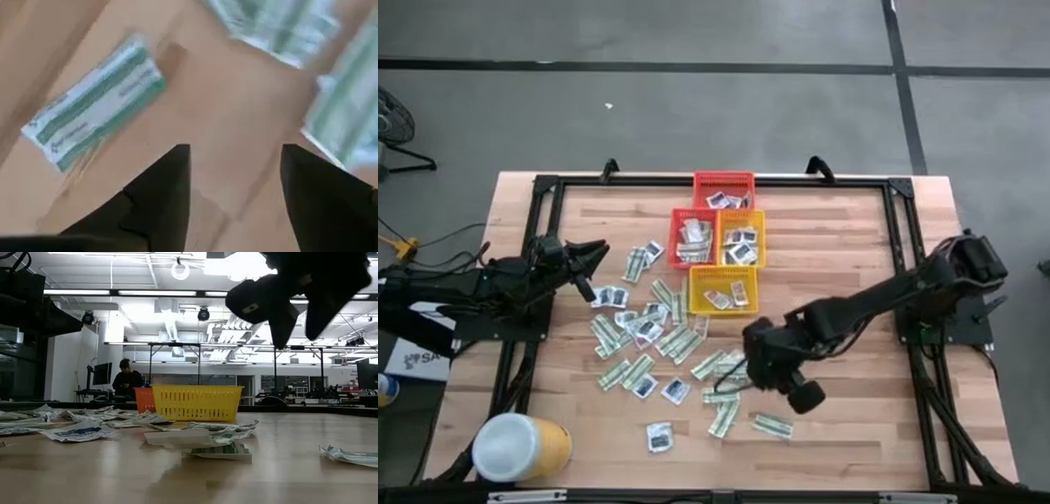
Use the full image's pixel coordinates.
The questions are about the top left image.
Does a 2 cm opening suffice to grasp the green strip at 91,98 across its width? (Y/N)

N

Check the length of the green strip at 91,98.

8.1 cm

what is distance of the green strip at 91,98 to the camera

20.4 cm

